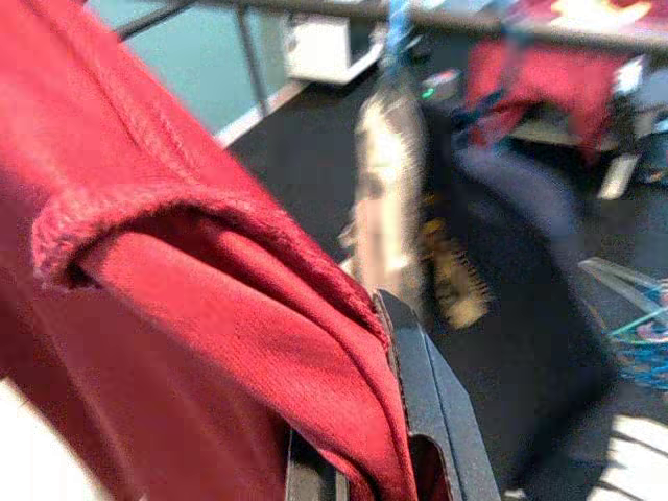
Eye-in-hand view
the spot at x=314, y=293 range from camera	68 mm
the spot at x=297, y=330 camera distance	62 mm
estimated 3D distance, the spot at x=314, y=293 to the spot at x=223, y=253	16 mm
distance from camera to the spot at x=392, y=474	63 mm
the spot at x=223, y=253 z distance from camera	62 mm
